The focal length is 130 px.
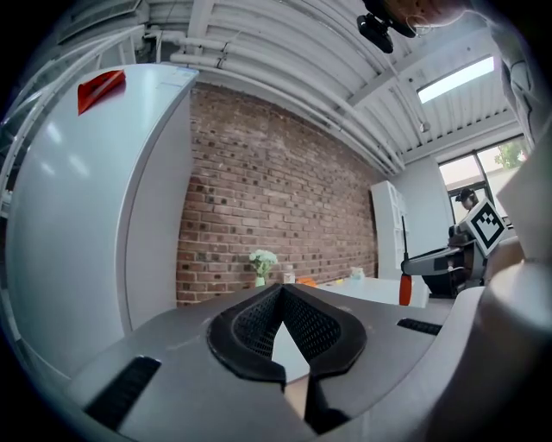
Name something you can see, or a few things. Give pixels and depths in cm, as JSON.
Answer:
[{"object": "brick wall", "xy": [258, 199], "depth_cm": 89.2}]

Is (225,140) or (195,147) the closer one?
(195,147)

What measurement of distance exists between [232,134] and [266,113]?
492mm

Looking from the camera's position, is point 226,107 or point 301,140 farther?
point 301,140

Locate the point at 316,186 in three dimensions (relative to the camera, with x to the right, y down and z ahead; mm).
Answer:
(345, -314, 1177)

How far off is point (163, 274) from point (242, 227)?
51.0cm

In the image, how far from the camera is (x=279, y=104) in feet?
3.826

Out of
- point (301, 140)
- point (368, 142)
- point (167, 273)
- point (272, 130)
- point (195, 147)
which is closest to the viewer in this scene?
point (167, 273)

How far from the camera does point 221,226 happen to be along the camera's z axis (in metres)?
0.753

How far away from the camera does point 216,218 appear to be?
0.746 meters

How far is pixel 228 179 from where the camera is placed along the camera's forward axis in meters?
0.816

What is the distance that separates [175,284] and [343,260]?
1361mm

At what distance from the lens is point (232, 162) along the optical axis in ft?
2.773

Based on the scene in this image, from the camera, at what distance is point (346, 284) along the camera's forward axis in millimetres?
937

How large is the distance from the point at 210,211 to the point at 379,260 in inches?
76.22

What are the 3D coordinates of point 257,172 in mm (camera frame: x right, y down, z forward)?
(-161, -357, 924)

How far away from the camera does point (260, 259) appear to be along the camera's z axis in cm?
72.5

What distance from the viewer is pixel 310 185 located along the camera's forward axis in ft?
3.769
